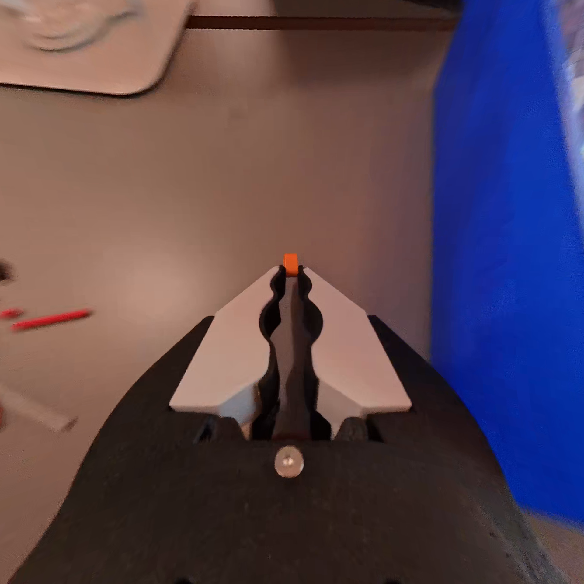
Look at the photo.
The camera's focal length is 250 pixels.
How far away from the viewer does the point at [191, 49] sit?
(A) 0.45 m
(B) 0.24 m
B
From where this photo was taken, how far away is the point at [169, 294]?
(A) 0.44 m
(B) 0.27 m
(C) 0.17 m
C
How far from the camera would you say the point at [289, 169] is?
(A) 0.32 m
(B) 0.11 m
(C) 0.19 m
C
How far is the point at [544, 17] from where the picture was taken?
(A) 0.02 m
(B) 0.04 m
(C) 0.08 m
C
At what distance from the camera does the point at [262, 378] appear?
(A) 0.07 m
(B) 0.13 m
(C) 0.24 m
A
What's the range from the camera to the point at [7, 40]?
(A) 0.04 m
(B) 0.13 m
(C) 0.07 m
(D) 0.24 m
D
